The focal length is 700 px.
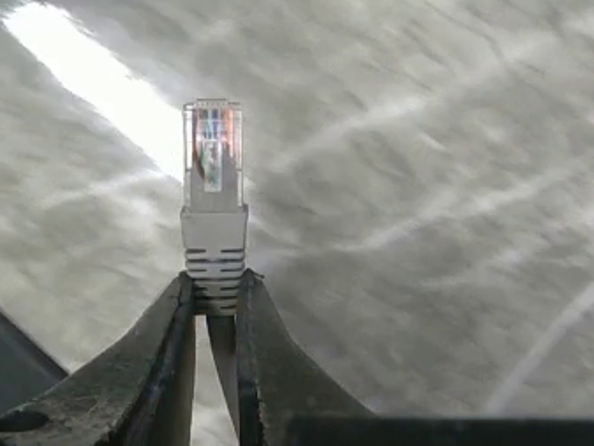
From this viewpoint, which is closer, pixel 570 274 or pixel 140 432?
pixel 140 432

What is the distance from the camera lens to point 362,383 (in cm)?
18.3

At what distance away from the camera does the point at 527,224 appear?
17.2 centimetres

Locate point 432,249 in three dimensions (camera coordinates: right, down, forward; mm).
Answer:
(33, 6, 175)

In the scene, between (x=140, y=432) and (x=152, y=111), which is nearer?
(x=140, y=432)

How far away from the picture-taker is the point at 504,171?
0.17 meters

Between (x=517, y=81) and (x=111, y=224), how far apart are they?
107 millimetres

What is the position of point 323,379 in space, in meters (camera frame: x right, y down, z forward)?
(0.003, 0.020, 0.091)

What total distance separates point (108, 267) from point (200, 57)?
0.199ft

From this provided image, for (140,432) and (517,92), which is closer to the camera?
(140,432)

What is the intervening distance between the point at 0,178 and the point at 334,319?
0.317 ft

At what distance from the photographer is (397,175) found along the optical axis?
0.567 ft

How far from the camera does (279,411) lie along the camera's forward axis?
79 mm

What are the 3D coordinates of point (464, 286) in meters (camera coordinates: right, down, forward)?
(0.041, 0.016, 0.176)

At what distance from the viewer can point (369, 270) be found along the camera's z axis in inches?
7.00

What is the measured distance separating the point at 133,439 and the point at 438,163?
121 millimetres

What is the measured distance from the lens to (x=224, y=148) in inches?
5.31

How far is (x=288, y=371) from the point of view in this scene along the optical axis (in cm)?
9.3

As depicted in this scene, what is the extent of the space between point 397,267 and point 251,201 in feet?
0.13

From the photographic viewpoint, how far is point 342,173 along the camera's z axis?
17.4 cm

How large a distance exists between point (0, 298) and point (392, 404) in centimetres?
11.0
